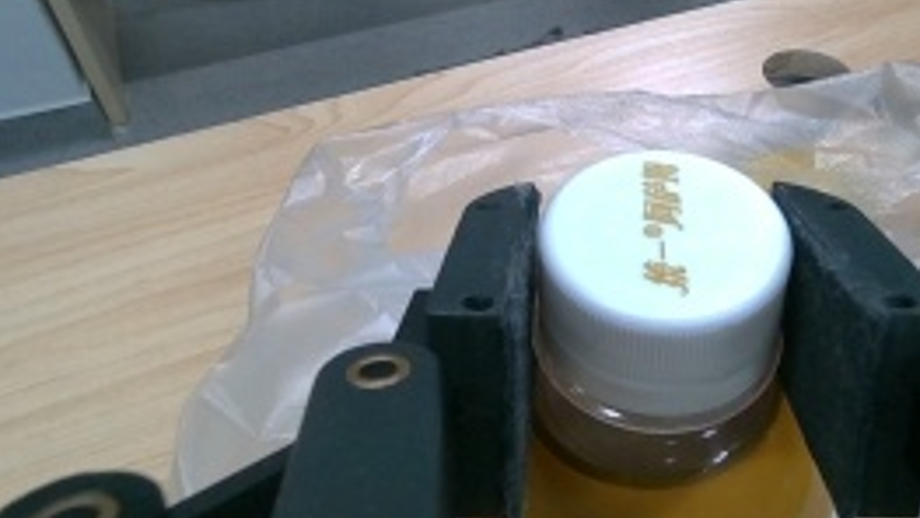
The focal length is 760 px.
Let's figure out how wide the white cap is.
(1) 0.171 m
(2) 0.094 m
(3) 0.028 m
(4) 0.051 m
3
